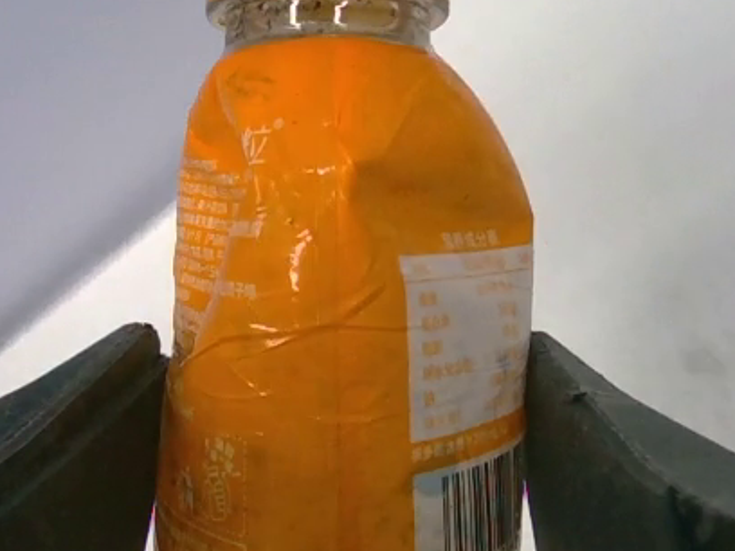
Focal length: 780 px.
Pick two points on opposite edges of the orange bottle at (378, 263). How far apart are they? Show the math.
Real span ≈ 5.6 cm
Opposite edges: (176, 253), (532, 272)
Span in the image = sqrt((532 - 176)^2 + (272 - 253)^2) = 357 px
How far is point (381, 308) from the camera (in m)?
0.107
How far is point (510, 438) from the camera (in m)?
0.121
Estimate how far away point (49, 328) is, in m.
0.573
